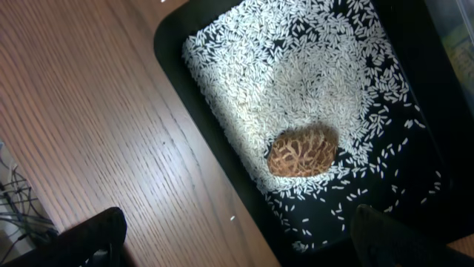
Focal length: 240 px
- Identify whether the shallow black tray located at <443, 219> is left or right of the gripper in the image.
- right
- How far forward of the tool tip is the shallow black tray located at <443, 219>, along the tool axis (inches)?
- 3.7 inches
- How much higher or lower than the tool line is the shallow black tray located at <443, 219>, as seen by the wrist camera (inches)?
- 3.9 inches down
